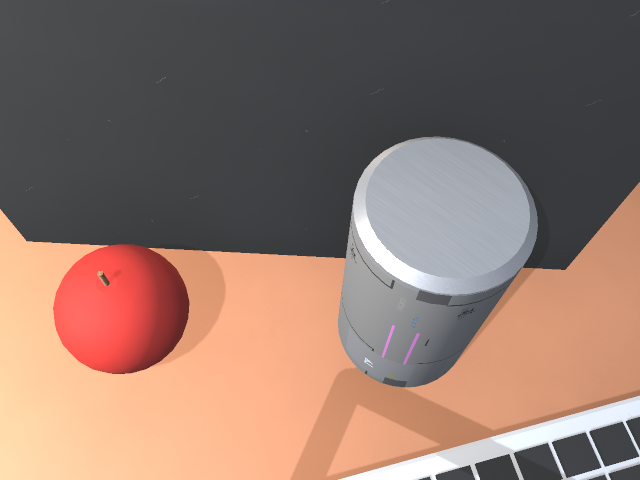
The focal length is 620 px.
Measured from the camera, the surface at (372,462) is 29 centimeters away.
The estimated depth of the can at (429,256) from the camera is 21 centimeters.
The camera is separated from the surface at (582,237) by 31 centimeters.
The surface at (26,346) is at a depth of 32 centimeters.
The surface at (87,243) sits 34 centimeters from the camera.
